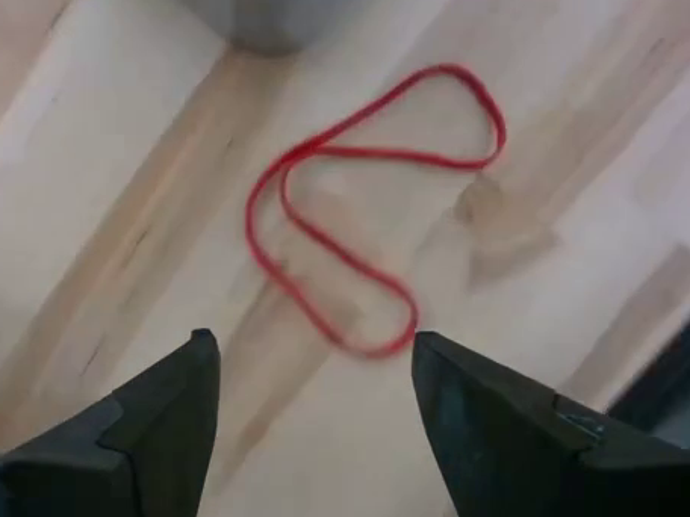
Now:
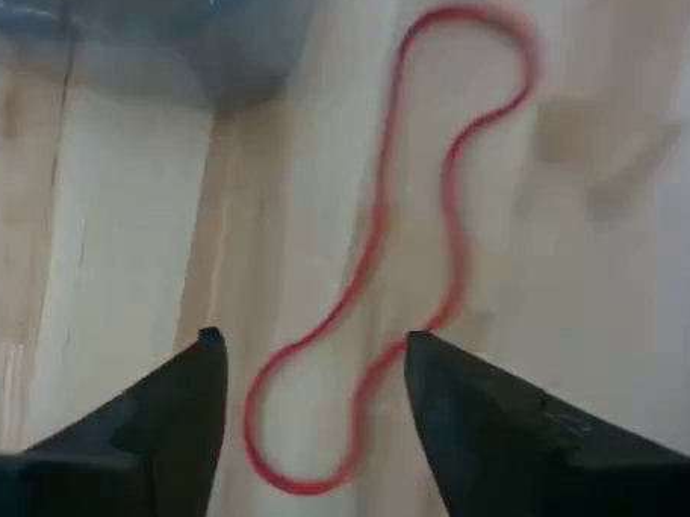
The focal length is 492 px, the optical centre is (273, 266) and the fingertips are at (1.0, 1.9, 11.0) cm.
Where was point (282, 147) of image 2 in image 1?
[268, 104]
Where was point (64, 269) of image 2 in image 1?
[23, 114]
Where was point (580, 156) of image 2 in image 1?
[480, 229]
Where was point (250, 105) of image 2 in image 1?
[261, 54]
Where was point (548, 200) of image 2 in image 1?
[441, 256]
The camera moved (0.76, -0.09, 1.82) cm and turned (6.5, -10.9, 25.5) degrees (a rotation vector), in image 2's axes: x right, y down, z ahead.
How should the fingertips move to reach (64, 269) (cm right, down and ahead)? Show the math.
Same point in image 1: (23, 114)
Lens distortion: small
Without the rotation = (23, 114) rotated by (-6.5, 10.9, -25.5) degrees = (107, 272)
Shift in x = 107 - 64 = 43 px
Pixels from centre = 107 - 273 = -166 px
Depth = (focal length × move right - pixels from centre × move ahead) / shift = (492 × 0.76 - (-166) × 1.82) / 43 = (373.92 - (-302.12)) / 43 = 676.04 / 43 = 15.7 cm
Right of the camera = (x - centre x) × depth / focal length = (64 - 273) × 15.7 / 492 = -6.7 cm
Down from the camera = (y - centre y) × depth / focal length = (269 - 266) × 15.7 / 492 = 0.1 cm
Offset = (right, down, depth) - fingertips = (-6.7, 0.1, 15.7) - (1.0, 1.9, 11.0) = (-7.7, -1.8, 4.7) cm
Is that point where the fingertips would close? no
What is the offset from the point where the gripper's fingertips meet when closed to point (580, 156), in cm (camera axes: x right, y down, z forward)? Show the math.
Same point in image 1: (480, 229)
Lens distortion: small, but the shift is too small to rely on once the turn is undone
Depth by eye ≈ 14.0 cm
Right of the camera = (x - centre x) × depth / focal length = (580 - 273) × 14.0 / 492 = 8.7 cm
Down from the camera = (y - centre y) × depth / focal length = (156 - 266) × 14.0 / 492 = -3.1 cm
Offset = (right, down, depth) - fingertips = (8.7, -3.1, 14.0) - (1.0, 1.9, 11.0) = (7.7, -5.0, 3.0) cm
Is that point where the fingertips would close? no
